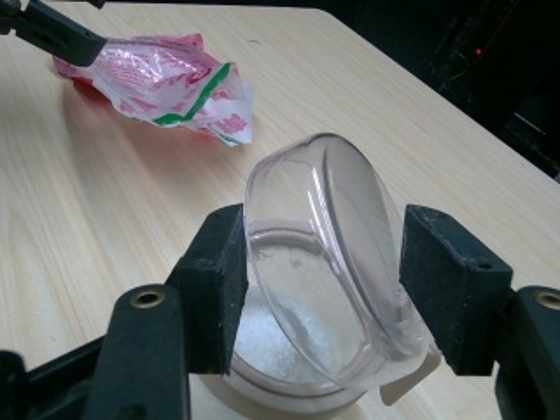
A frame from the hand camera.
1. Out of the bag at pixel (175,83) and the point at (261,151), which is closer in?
the bag at pixel (175,83)
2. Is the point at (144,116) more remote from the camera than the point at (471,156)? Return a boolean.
false
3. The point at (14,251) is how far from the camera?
226 mm
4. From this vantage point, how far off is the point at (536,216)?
392 mm
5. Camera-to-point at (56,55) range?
216 mm
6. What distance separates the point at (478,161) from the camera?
439 mm
